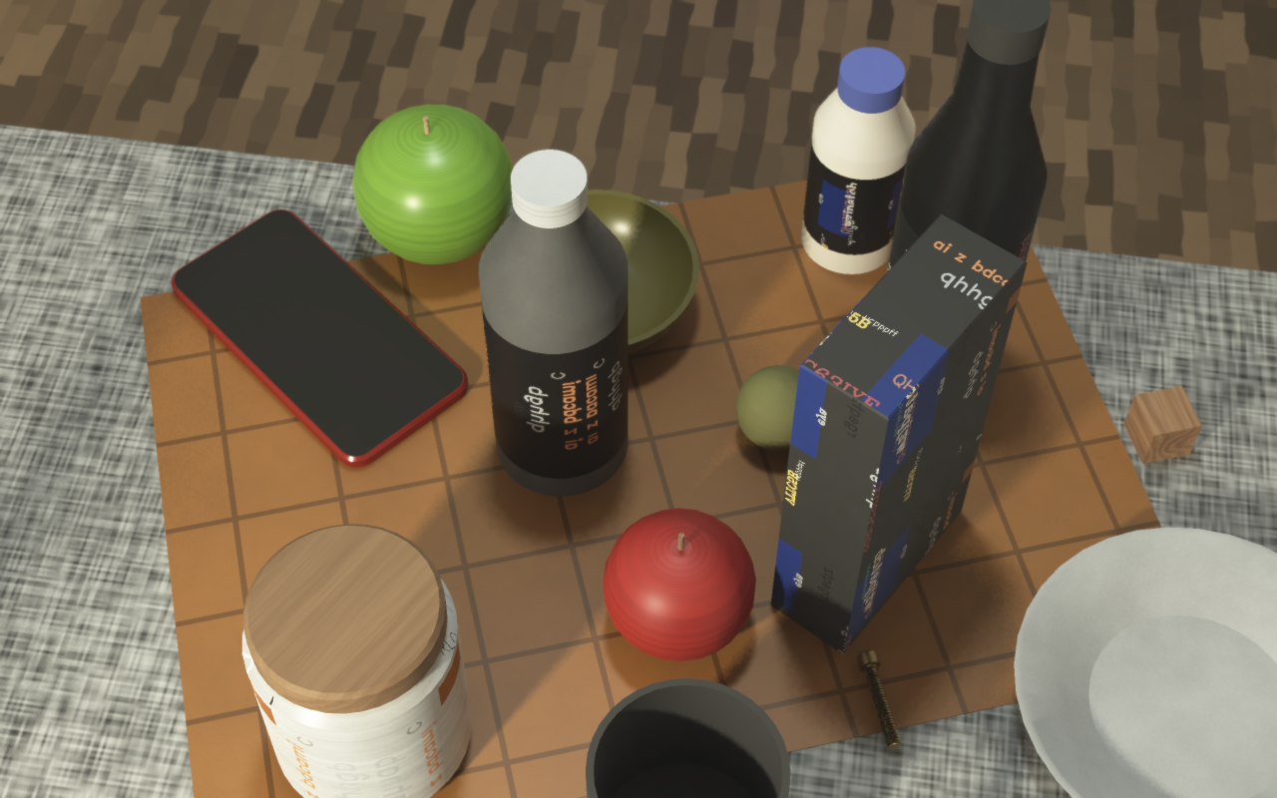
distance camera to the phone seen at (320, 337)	92.6 centimetres
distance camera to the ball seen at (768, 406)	86.9 centimetres
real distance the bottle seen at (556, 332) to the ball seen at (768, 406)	13.1 centimetres
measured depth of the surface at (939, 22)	204.2 centimetres
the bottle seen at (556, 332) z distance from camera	78.2 centimetres
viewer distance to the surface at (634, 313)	94.1 centimetres
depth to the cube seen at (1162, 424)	88.0 centimetres
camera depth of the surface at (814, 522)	77.4 centimetres
